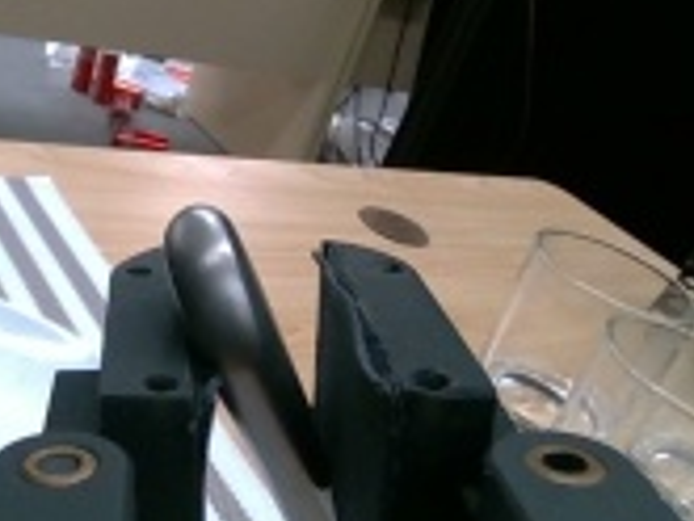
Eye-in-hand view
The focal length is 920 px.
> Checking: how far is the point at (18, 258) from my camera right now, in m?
around 0.40 m
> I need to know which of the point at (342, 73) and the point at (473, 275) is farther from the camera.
the point at (342, 73)
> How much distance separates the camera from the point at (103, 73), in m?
around 2.42 m
